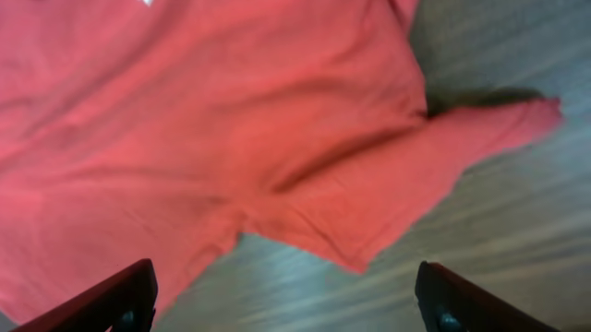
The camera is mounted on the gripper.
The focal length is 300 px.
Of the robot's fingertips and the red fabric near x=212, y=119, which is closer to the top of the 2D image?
The red fabric near x=212, y=119
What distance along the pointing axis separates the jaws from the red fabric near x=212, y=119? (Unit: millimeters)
About 157 millimetres
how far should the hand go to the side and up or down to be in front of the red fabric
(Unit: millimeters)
64 millimetres left, 6 millimetres up
